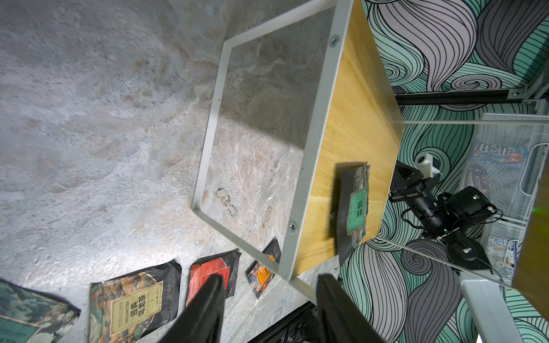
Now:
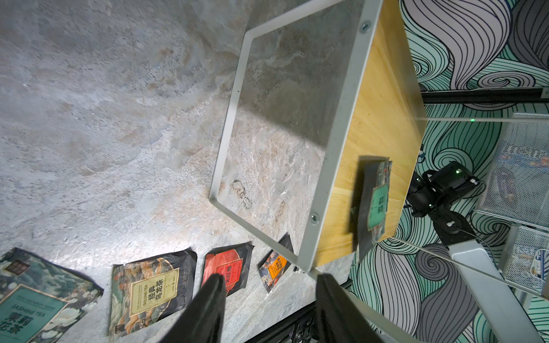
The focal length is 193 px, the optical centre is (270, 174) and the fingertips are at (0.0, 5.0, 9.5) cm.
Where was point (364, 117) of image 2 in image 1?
[338, 126]
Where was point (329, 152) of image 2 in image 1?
[305, 162]
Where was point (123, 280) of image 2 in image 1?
[102, 298]
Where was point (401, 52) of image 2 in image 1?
[372, 62]
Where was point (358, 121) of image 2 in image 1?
[332, 131]
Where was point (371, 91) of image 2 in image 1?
[344, 101]
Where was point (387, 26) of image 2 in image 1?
[356, 39]
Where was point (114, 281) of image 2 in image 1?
[92, 300]
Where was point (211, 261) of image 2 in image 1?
[197, 272]
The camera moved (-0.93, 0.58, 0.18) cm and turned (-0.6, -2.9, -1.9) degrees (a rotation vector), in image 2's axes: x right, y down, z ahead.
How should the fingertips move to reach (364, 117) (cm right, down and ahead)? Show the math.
In image 1: (338, 126)
Lens distortion: small
Corrected for the turn = (338, 126) rotated by (0.6, 2.9, 1.9) degrees = (351, 125)
Shift in x = 351 - 364 = -13 px
Pixels from centre = 351 - 270 = 81 px
Depth = (focal length * move right - pixels from centre * move ahead) / shift = (193 * (-0.93) - 81 * 0.18) / (-13) = (-179.49 - 14.58) / (-13) = -194.07 / (-13) = 14.9 cm
Right of the camera ≈ 7.3 cm
Down from the camera ≈ -4.2 cm
Offset = (right, down, depth) - fingertips = (7.3, -4.2, 14.9) - (0.0, 5.0, 9.5) = (7.3, -9.2, 5.4) cm
Between the fingers? no
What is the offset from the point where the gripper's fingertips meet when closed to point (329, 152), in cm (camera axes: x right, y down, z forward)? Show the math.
In image 1: (305, 162)
Lens distortion: small
Corrected for the turn = (305, 162) rotated by (0.6, 2.9, 1.9) degrees = (316, 161)
Shift in x = 316 - 329 = -13 px
Pixels from centre = 316 - 270 = 46 px
Depth = (focal length * move right - pixels from centre * move ahead) / shift = (193 * (-0.93) - 46 * 0.18) / (-13) = (-179.49 - 8.28) / (-13) = -187.77 / (-13) = 14.4 cm
Right of the camera = (x - centre x) * depth / focal length = (329 - 270) * 14.4 / 193 = 4.4 cm
Down from the camera = (y - centre y) * depth / focal length = (152 - 174) * 14.4 / 193 = -1.6 cm
Offset = (right, down, depth) - fingertips = (4.4, -1.6, 14.4) - (0.0, 5.0, 9.5) = (4.4, -6.6, 4.9) cm
Between the fingers? no
